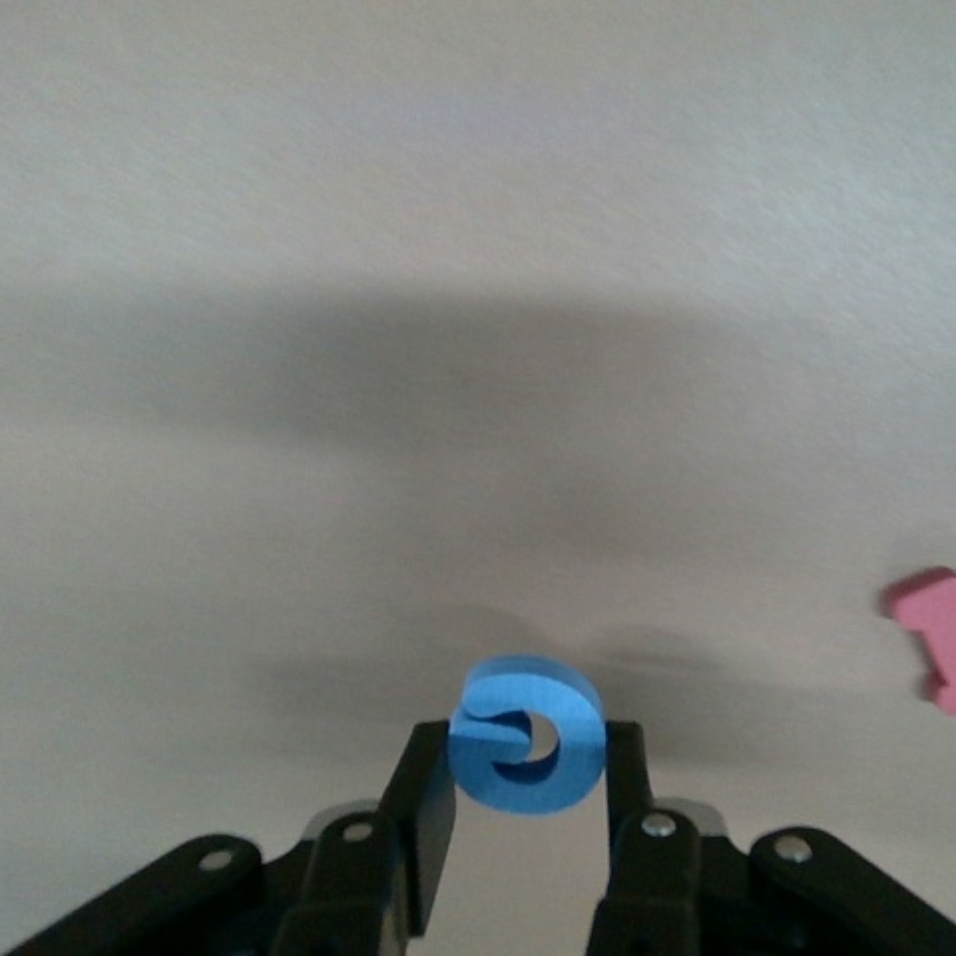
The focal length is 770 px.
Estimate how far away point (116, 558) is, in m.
0.19
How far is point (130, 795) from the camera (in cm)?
20.3
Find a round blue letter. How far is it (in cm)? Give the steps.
Pixel: (526, 737)
Opposite edges: (448, 730), (607, 741)
Apparent size = sqrt((607 - 448)^2 + (741 - 730)^2) = 159 px
Real size ≈ 3.0 cm
Depth = focal length * real size / apparent size = 770 * 3.0 / 159 = 14.5 cm
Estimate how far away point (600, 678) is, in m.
0.18
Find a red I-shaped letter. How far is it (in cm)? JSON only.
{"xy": [953, 640], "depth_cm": 16.6}
